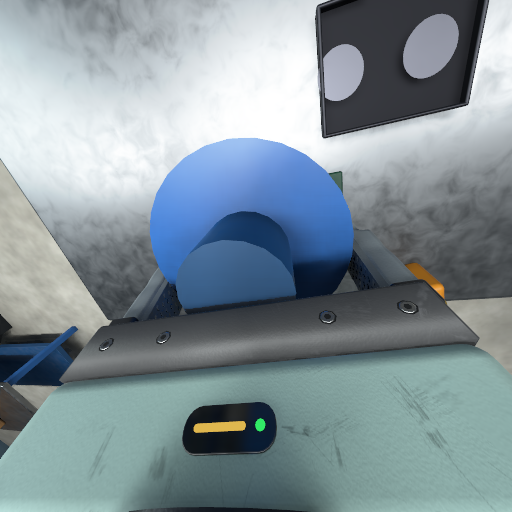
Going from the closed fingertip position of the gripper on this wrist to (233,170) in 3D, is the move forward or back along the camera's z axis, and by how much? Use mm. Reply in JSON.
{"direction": "back", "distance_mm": 66}

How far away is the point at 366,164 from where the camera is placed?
512 millimetres

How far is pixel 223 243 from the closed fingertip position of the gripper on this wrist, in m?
0.091

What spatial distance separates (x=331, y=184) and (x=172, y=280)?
9.4cm

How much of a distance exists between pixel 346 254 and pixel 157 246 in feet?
0.309

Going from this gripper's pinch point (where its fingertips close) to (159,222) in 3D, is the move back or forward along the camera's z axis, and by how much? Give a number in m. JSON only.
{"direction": "back", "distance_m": 0.053}

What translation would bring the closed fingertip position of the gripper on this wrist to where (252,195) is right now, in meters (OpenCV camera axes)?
(-0.005, -0.014, -0.062)

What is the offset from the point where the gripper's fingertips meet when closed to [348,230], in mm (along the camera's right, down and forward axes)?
(39, 1, -59)

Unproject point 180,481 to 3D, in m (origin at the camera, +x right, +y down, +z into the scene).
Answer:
(-0.013, 0.039, 0.036)

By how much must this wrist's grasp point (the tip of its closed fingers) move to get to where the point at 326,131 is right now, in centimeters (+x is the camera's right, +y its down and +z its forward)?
(15.7, -27.0, 31.3)

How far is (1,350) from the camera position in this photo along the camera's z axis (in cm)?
236.7

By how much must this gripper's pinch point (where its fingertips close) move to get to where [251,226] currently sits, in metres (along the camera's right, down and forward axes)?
(-0.005, 0.001, -0.077)

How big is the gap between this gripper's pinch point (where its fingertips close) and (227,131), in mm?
486

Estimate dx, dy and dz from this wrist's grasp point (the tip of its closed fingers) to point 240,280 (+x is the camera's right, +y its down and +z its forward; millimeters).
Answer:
(-8, 20, -84)

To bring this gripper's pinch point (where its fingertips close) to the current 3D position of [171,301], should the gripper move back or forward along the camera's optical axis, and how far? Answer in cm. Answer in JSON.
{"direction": "back", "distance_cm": 3.8}

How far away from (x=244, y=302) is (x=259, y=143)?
0.061m

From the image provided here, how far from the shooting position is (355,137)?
1.608ft

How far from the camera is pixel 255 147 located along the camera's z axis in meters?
0.081

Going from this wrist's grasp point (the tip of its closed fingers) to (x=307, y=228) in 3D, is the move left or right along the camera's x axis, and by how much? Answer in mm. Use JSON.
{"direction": "right", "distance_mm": 20}

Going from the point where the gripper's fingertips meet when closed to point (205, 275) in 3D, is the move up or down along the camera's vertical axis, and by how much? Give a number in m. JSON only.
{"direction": "down", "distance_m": 0.019}
